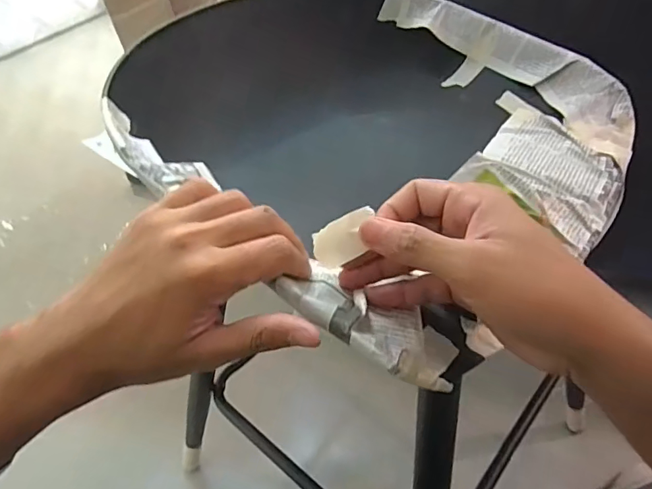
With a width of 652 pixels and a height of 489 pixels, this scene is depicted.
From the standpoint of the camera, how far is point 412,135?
0.515 metres

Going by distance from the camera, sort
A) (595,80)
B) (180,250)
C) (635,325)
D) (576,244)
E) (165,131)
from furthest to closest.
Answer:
(595,80) → (165,131) → (576,244) → (180,250) → (635,325)

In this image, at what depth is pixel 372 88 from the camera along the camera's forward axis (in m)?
0.522

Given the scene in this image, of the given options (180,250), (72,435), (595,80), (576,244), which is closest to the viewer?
(180,250)

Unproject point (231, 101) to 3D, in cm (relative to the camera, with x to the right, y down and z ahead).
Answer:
(-9.2, -14.1, 47.3)

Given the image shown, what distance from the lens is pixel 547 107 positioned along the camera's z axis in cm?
47.9

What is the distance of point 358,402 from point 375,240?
762 mm

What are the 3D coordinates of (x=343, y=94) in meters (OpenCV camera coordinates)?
(0.019, -0.163, 0.518)

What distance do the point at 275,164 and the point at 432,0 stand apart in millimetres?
275

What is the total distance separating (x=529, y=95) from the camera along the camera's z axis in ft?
1.626

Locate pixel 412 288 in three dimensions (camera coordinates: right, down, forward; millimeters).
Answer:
(53, 27, 292)

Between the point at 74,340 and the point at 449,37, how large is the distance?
49.2cm

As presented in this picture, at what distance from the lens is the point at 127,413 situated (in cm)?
82.9

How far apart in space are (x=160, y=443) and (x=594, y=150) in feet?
2.594

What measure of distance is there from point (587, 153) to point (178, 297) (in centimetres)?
38.6

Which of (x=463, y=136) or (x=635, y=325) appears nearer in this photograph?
(x=635, y=325)

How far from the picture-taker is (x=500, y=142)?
1.478 ft

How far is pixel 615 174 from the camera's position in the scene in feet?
1.393

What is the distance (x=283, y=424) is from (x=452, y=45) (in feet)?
2.658

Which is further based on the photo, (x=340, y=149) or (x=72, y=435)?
(x=72, y=435)

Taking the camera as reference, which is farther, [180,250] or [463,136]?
[463,136]

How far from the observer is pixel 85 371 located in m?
0.261

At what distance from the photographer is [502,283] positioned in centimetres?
22.4
